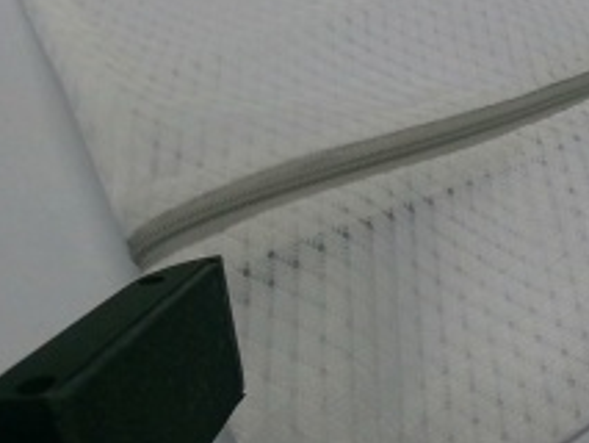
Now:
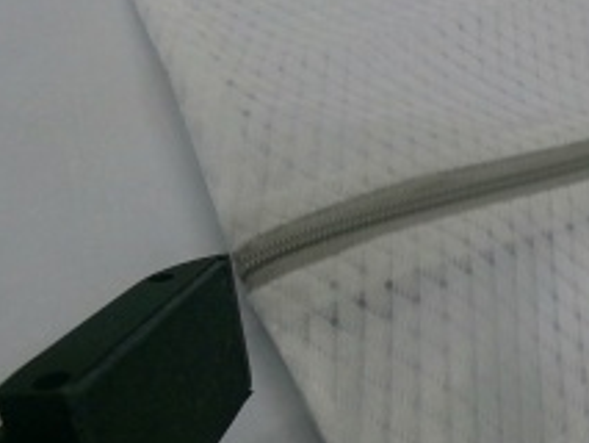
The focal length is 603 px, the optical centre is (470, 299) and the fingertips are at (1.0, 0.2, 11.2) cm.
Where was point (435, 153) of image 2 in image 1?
[318, 135]
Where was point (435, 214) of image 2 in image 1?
[316, 189]
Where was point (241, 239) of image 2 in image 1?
[134, 226]
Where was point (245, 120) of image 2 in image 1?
[136, 119]
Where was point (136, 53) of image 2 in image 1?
[34, 69]
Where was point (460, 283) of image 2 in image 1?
[338, 247]
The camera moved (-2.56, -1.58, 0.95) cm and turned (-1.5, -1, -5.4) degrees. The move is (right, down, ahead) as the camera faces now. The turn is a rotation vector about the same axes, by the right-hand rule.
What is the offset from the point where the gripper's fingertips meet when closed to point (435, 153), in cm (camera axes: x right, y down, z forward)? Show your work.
In image 1: (318, 135)
Lens distortion: small
Corrected for the turn = (318, 135) rotated by (1.5, 1, 5.4) degrees = (345, 105)
Disparity in x = 345 - 435 = -90 px
Pixels from centre = 345 - 470 = -125 px
Depth = (focal length × move right - pixels from centre × move ahead) / disparity = (603 × (-2.56) - (-125) × 0.95) / (-90) = (-1543.68 - (-118.75)) / (-90) = -1424.93 / (-90) = 15.8 cm
Right of the camera = (x - centre x) × depth / focal length = (435 - 470) × 15.8 / 603 = -0.9 cm
Down from the camera = (y - centre y) × depth / focal length = (153 - 299) × 15.8 / 603 = -3.8 cm
From the fingertips = (right, down, depth) - fingertips = (-0.9, -3.8, 15.8) - (1.0, 0.2, 11.2) = (-1.9, -4.0, 4.6) cm
If I closed now, would that point be between the fingertips? no
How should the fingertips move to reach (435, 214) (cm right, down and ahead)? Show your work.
In image 1: (316, 189)
Lens distortion: small
Corrected for the turn = (316, 189) rotated by (1.5, 1, 5.4) degrees = (338, 160)
Disparity in x = 338 - 435 = -97 px
Pixels from centre = 338 - 470 = -132 px
Depth = (focal length × move right - pixels from centre × move ahead) / disparity = (603 × (-2.56) - (-132) × 0.95) / (-97) = (-1543.68 - (-125.4)) / (-97) = -1418.28 / (-97) = 14.6 cm
Right of the camera = (x - centre x) × depth / focal length = (435 - 470) × 14.6 / 603 = -0.8 cm
Down from the camera = (y - centre y) × depth / focal length = (214 - 299) × 14.6 / 603 = -2.1 cm
From the fingertips = (right, down, depth) - fingertips = (-0.8, -2.1, 14.6) - (1.0, 0.2, 11.2) = (-1.8, -2.3, 3.4) cm
If I closed now, would that point be between the fingertips? no
